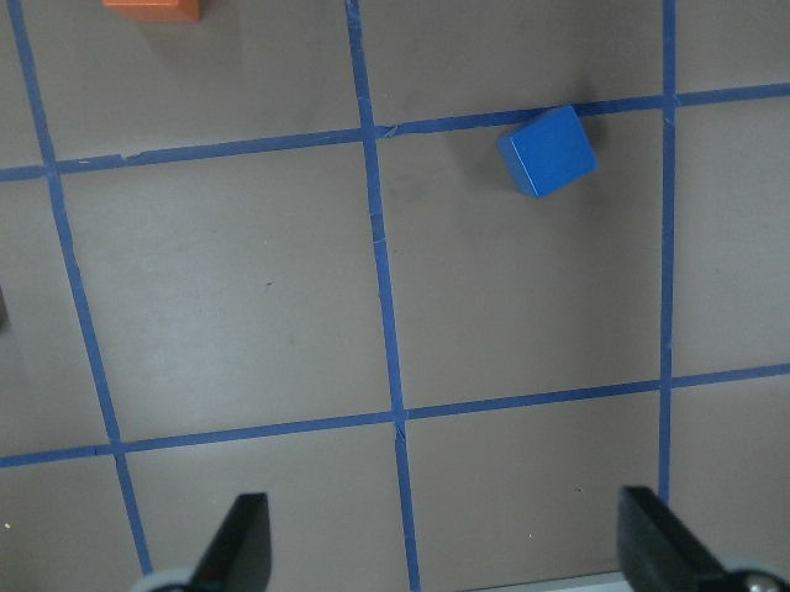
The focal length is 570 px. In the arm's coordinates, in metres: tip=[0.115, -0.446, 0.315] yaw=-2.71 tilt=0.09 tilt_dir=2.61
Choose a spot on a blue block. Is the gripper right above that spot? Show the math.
Blue block: pixel (547, 154)
Going straight down, the gripper lands at: (395, 300)
Gap right in the picture ≈ 0.107 m
Gap up in the picture ≈ 0.113 m
Picture right, in the arm's axes = (cos(yaw), sin(yaw)) = (cos(-2.71), sin(-2.71)) = (-0.908, -0.418)
Picture up, in the arm's axes = (-sin(yaw), cos(yaw)) = (0.418, -0.908)
Move = gap right × picture right + gap up × picture up = 0.107 × (-0.908, -0.418) + 0.113 × (0.418, -0.908) = (-0.050, -0.147) m
Goal = tip + move = (0.115, -0.446) + (-0.050, -0.147) = (0.065, -0.593) m
Distance to move = √((-0.050)² + (-0.147)²) = 0.155 m
Lined up (within 0.02 m)? 0.155 ≥ 0.02, so no
